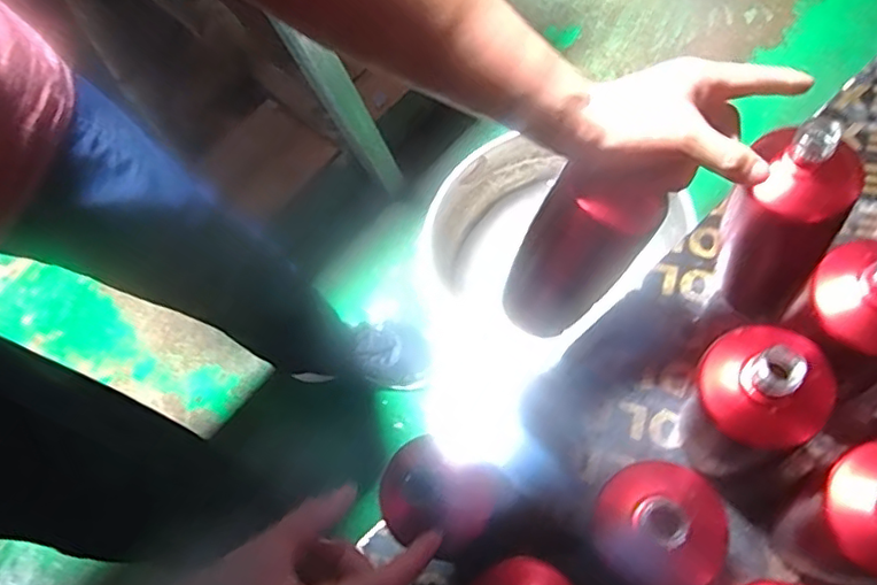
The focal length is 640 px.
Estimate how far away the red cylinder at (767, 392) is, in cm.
46.3
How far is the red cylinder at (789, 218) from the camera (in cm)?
51.1
